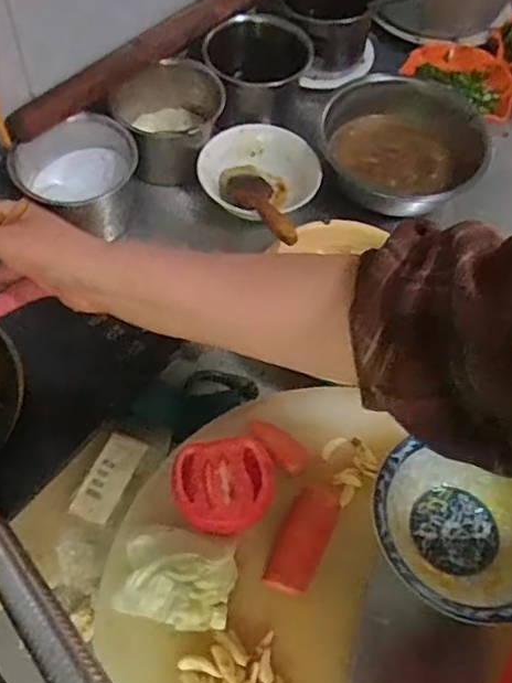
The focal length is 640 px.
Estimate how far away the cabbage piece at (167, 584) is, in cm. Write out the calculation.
Endpoints: (124, 557), (236, 585)
Physical span ≈ 9.0 cm
Span in the image = √((236 - 124)² + (585 - 557)²) = 115 px
Distance from the camera = focal length · physical span / span in the image = 640 · 9.0 / 115 = 50.1 cm
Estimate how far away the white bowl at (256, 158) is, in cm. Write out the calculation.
Endpoints: (196, 172), (322, 172)
Physical span ≈ 15.0 cm
Span in the image = 322 - 196 = 126 px
Distance from the camera = focal length · physical span / span in the image = 640 · 15.0 / 126 = 76.2 cm
